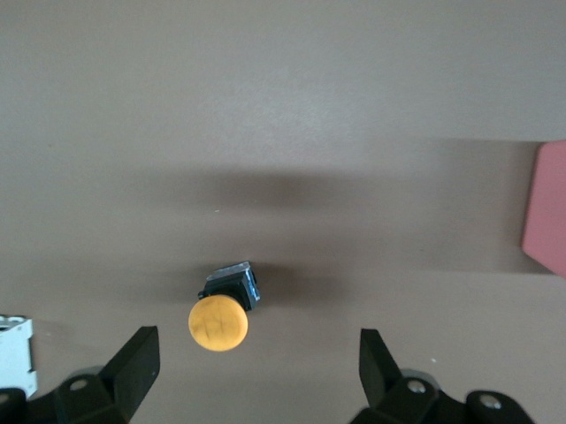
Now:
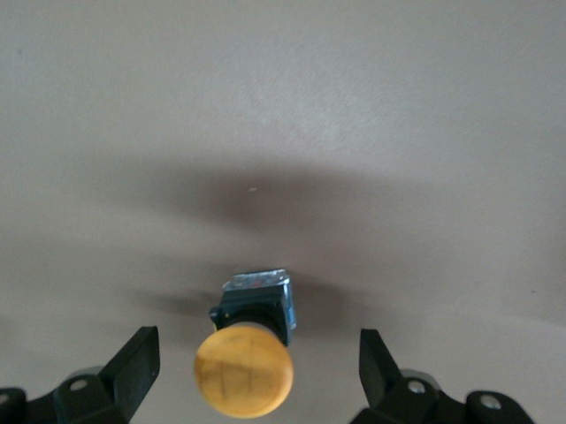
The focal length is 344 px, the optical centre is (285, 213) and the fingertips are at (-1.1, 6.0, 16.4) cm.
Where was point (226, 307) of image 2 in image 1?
[208, 290]
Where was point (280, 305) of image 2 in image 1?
[242, 283]
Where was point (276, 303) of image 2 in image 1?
[239, 282]
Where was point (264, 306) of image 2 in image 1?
[232, 285]
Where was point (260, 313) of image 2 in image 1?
[229, 290]
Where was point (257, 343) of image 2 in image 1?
[222, 303]
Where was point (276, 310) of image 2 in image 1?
[239, 287]
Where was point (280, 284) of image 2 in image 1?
[243, 271]
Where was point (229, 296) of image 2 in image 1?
[210, 283]
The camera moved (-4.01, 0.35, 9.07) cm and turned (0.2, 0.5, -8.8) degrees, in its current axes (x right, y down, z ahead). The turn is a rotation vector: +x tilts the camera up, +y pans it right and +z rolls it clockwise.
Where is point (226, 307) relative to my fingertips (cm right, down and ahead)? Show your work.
Match in image 1: (208, 290)
Lens distortion: small
Without the rotation = (208, 290) rotated by (-0.2, -0.5, 8.8) degrees = (194, 278)
Parallax in x = 194 − 226 = -32 px
Pixels from centre = 194 − 285 = -91 px
Depth = (focal length × move right − pixels from centre × move ahead) ÷ parallax = (344 × (-4.01) − (-91) × 9.07) ÷ (-32) = (-1379.44 − (-825.37)) ÷ (-32) = -554.07 ÷ (-32) = 17.3 cm
Right of the camera = (x − centre x) × depth ÷ focal length = (226 − 285) × 17.3 ÷ 344 = -3.0 cm
Down from the camera = (y − centre y) × depth ÷ focal length = (307 − 213) × 17.3 ÷ 344 = 4.7 cm
Offset = (right, down, depth) − fingertips = (-3.0, 4.7, 17.3) − (-1.1, 6.0, 16.4) = (-1.9, -1.3, 0.9) cm
Would closing now pinch that exact spot? maybe
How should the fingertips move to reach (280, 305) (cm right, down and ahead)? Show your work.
Match in image 1: (242, 283)
Lens distortion: small
Without the rotation = (242, 283) rotated by (-0.2, -0.5, 8.8) degrees = (229, 277)
Parallax in x = 229 − 280 = -51 px
Pixels from centre = 229 − 285 = -56 px
Depth = (focal length × move right − pixels from centre × move ahead) ÷ parallax = (344 × (-4.01) − (-56) × 9.07) ÷ (-51) = (-1379.44 − (-507.92)) ÷ (-51) = -871.52 ÷ (-51) = 17.1 cm
Right of the camera = (x − centre x) × depth ÷ focal length = (280 − 285) × 17.1 ÷ 344 = -0.2 cm
Down from the camera = (y − centre y) × depth ÷ focal length = (305 − 213) × 17.1 ÷ 344 = 4.6 cm
Offset = (right, down, depth) − fingertips = (-0.2, 4.6, 17.1) − (-1.1, 6.0, 16.4) = (0.9, -1.4, 0.7) cm
Would closing now pinch that exact spot? maybe
